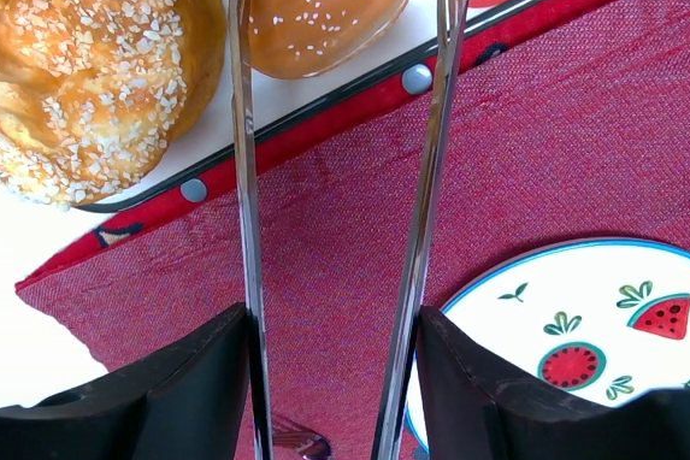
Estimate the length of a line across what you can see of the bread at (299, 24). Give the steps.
Real size ~ 5.3 cm
Edges: (249, 24), (390, 24)
Size in pixels = 390 - 249 = 141 px
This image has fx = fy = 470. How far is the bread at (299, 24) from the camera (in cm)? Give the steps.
Distance = focal length * real size / size in pixels = 470 * 5.3 / 141 = 17.7 cm
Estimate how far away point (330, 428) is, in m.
0.333
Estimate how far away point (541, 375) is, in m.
0.298
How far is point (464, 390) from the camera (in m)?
0.085
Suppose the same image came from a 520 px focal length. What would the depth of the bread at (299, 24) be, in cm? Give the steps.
Distance = focal length * real size / size in pixels = 520 * 5.3 / 141 = 19.5 cm
